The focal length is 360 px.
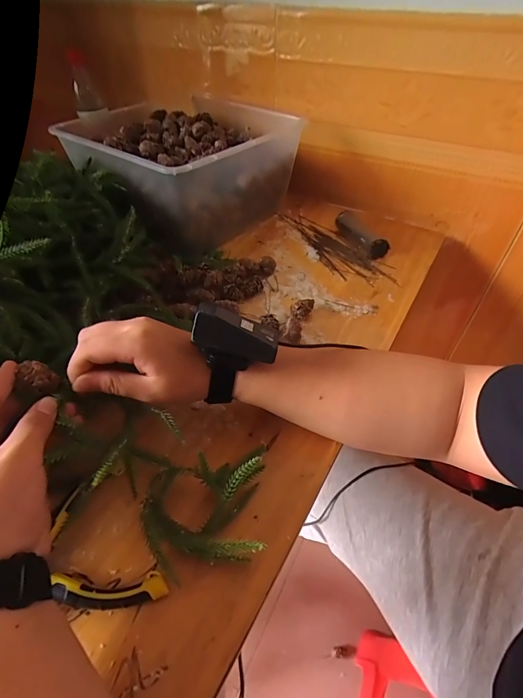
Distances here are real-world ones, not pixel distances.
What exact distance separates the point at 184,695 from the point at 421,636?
30.2 cm

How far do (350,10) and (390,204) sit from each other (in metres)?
0.292

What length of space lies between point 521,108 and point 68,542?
73.6cm

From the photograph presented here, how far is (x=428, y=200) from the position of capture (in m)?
0.624

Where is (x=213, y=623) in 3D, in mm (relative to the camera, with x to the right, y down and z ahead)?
(-34, 192, 253)

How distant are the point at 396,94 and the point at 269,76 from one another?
236mm

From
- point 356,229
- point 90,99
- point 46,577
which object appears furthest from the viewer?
point 90,99

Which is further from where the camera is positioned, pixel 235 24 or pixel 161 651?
pixel 235 24

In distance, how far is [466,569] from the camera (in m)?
0.409

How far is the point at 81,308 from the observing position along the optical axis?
39.9 centimetres

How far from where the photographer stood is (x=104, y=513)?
0.984ft

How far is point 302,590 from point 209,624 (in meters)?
0.731

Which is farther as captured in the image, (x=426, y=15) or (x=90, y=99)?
(x=90, y=99)

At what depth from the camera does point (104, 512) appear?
0.301 metres

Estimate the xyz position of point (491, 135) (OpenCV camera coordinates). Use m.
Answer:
(0.340, -0.315, 0.536)

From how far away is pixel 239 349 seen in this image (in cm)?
29.4

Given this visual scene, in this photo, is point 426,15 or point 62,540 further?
point 426,15

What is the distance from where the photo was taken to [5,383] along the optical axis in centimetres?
27.7

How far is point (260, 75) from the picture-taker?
26.11 inches

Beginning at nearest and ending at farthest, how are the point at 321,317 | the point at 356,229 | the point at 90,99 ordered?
the point at 321,317
the point at 356,229
the point at 90,99

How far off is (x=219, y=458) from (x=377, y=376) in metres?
0.164

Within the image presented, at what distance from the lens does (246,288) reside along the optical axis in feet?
1.616

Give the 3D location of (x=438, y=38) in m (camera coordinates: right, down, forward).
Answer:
(0.247, -0.434, 0.508)
